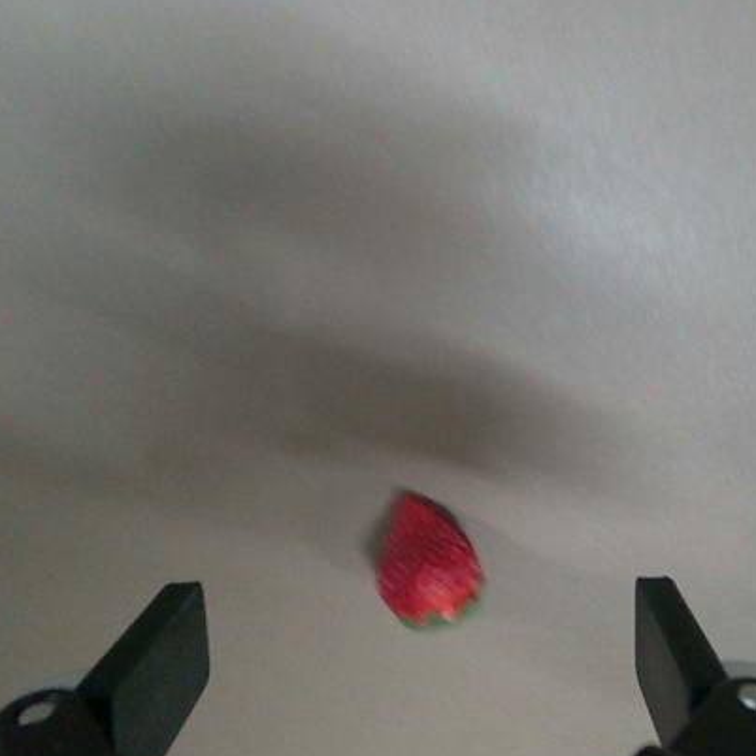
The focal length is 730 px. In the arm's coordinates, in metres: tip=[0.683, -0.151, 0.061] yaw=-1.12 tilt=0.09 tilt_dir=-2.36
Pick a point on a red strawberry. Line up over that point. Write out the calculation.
Red strawberry: pixel (430, 570)
Spot straight below the gripper: (427, 482)
Gap right in the image ≈ 0.001 m
Gap up in the image ≈ -0.016 m
Image right, in the arm's axes = (cos(yaw), sin(yaw)) = (cos(-1.12), sin(-1.12)) = (0.436, -0.900)
Image up, in the arm's axes = (-sin(yaw), cos(yaw)) = (0.900, 0.436)
Move = gap right × image right + gap up × image up = 0.001 × (0.436, -0.900) + (-0.016) × (0.900, 0.436) = (-0.014, -0.008) m
Goal = tip + move = (0.683, -0.151) + (-0.014, -0.008) = (0.669, -0.159) m
Distance to move = √((-0.014)² + (-0.008)²) = 0.016 m
Lined up before moving (within 0.02 m)? 0.016 < 0.02, so yes
